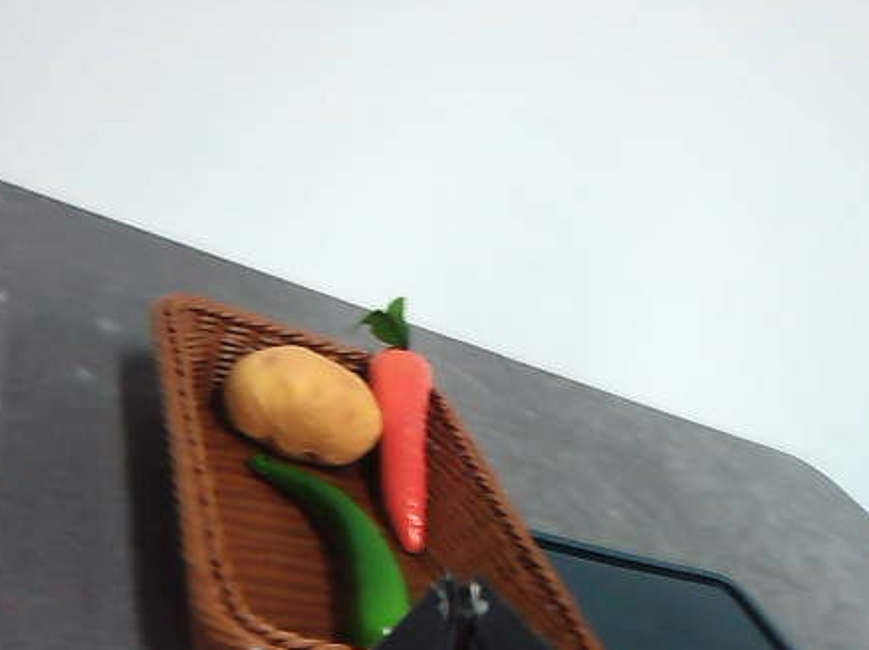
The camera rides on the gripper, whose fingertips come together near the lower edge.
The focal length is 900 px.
Query: How far apart are the fingertips and the pepper at [344, 545]?
Result: Straight-line range from the fingertips to the pepper at [344, 545]: 12.8 inches.
Query: which way to nudge the arm for the carrot at [403, 446], left or right
Result: The side of the gripper that the carrot at [403, 446] is on is the left.
Query: Do you know how far the fingertips are from the rounded yellow-orange vegetable at [302, 401]?
Result: Distance from the fingertips to the rounded yellow-orange vegetable at [302, 401]: 15.2 inches.
Query: Find the depth of the wicker basket at [239, 605].
Result: The distance between the camera and the wicker basket at [239, 605] comes out to 12.4 inches.
